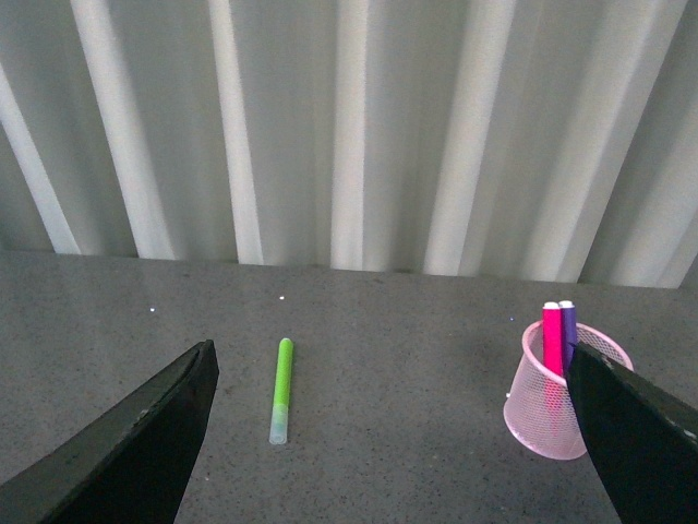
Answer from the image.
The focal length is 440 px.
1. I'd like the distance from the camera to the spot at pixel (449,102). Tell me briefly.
The spot at pixel (449,102) appears at a camera distance of 55.4 cm.
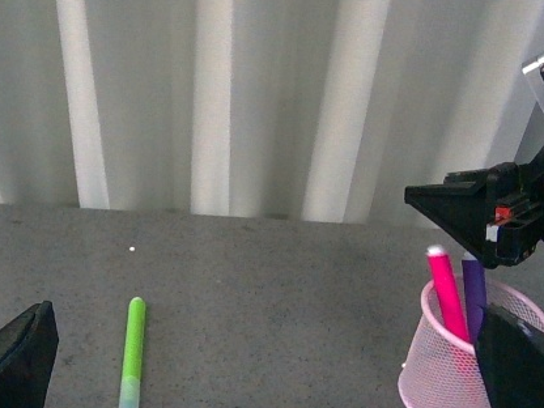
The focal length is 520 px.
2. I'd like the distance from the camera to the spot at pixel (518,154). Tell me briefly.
The spot at pixel (518,154) appears at a camera distance of 68.5 cm.
